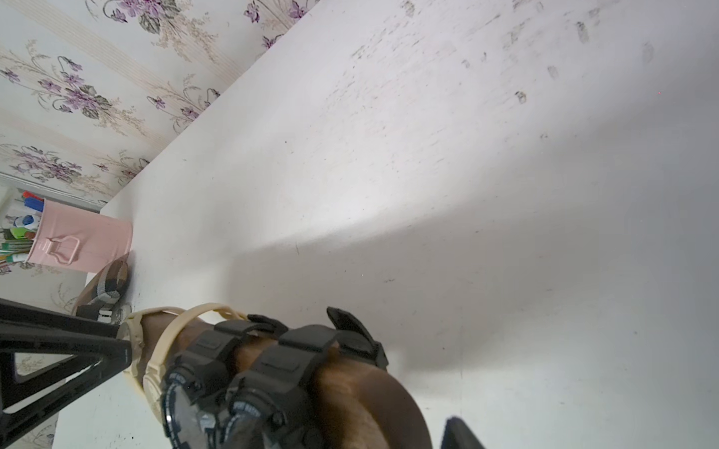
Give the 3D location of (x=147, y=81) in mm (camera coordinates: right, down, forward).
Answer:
(-303, -189, 477)

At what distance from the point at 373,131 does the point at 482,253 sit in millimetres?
125

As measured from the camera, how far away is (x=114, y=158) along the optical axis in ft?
2.00

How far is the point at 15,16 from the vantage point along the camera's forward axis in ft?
1.29

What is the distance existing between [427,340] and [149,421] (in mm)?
356

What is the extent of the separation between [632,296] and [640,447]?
5.5 cm

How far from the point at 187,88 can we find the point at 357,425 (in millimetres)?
522

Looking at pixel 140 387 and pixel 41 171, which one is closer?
pixel 140 387

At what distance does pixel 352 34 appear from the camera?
312mm

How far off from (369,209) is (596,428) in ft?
0.54

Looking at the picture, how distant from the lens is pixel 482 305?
180mm

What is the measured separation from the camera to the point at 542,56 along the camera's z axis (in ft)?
0.65

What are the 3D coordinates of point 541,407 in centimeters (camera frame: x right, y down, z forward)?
(8.2, 7.8, 15.2)

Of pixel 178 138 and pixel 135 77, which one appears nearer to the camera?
pixel 135 77

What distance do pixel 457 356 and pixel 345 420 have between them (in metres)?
0.10

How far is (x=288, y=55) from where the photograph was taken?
0.38 meters

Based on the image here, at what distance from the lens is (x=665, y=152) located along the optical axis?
0.15 m

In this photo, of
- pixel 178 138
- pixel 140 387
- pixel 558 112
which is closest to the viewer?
pixel 558 112

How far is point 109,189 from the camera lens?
68.9 centimetres

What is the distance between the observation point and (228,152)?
40.4cm

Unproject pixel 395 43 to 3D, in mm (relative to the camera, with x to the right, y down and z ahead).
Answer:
(27, -133, 275)

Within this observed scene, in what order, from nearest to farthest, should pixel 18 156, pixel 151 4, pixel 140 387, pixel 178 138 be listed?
1. pixel 140 387
2. pixel 151 4
3. pixel 178 138
4. pixel 18 156

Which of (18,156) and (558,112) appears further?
(18,156)
